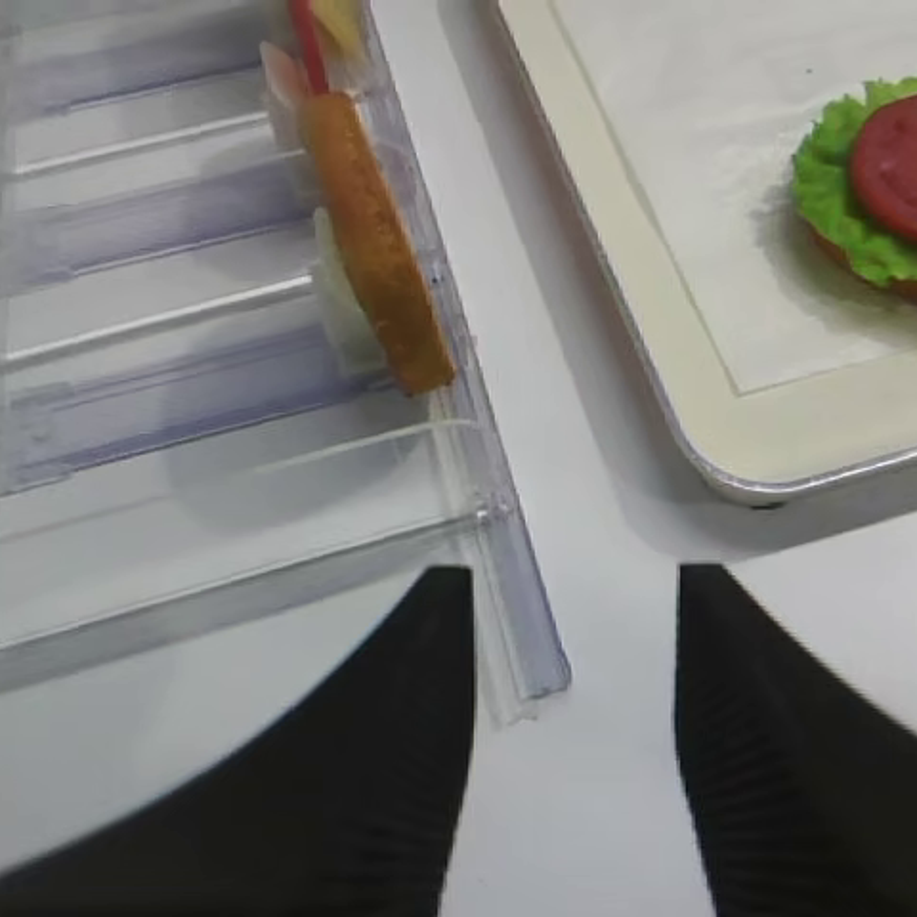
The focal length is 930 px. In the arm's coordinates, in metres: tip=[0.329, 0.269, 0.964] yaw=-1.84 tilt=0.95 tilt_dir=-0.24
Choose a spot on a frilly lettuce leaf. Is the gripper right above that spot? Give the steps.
Frilly lettuce leaf: pixel (879, 256)
Where the gripper would land: (595, 839)
Error right in the picture ≈ 0.107 m
Error up in the picture ≈ 0.187 m
Picture right, in the arm's axes = (cos(yaw), sin(yaw)) = (cos(-1.84), sin(-1.84)) = (-0.266, -0.964)
Picture up, in the arm's axes = (-sin(yaw), cos(yaw)) = (0.964, -0.266)
Move = error right × picture right + error up × picture up = 0.107 × (-0.266, -0.964) + 0.187 × (0.964, -0.266) = (0.152, -0.153) m
Target = tip + move = (0.329, 0.269) + (0.152, -0.153) = (0.481, 0.116) m
Distance to move = √(0.152² + (-0.153)²) = 0.216 m
Lined up (within 0.02 m)? 0.216 ≥ 0.02, so no
